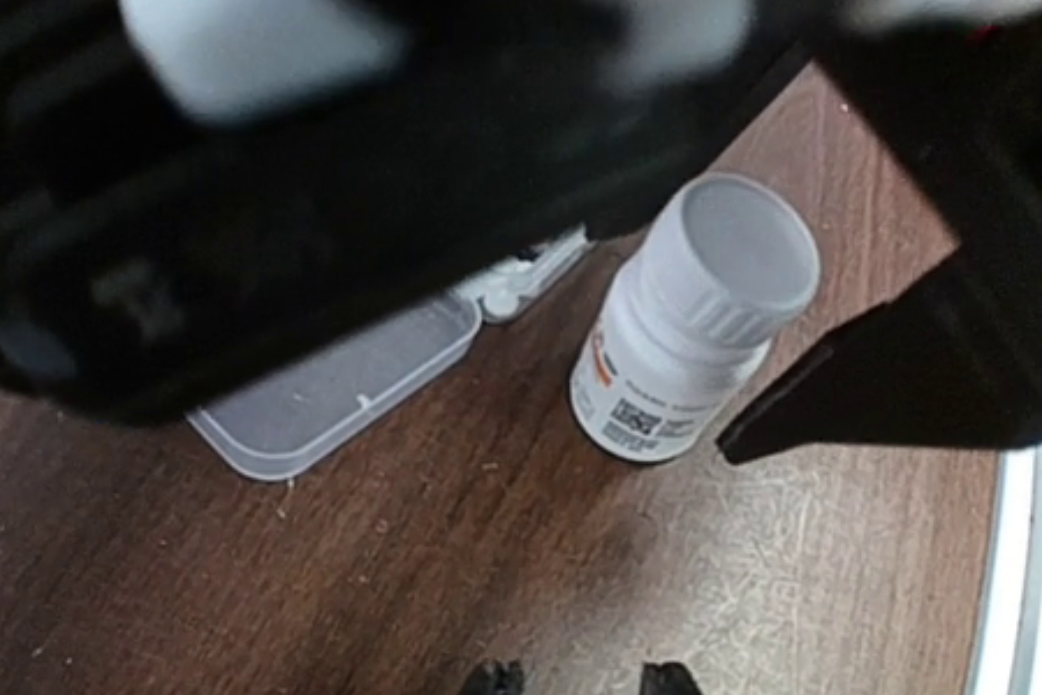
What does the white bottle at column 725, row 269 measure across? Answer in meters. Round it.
0.03
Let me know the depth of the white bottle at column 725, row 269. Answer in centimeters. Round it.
12
